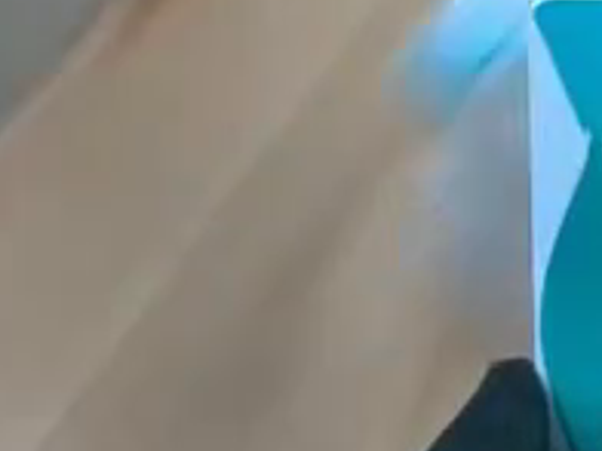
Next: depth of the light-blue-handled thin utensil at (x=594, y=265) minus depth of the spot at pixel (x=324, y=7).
about -175mm
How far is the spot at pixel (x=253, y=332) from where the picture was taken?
about 226mm
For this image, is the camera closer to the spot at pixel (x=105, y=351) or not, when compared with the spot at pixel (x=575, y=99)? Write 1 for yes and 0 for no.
0
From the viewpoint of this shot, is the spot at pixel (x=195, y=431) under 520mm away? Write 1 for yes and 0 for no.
1
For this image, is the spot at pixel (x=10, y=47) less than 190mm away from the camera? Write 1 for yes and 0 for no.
0
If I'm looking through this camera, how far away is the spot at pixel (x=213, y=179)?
about 243mm
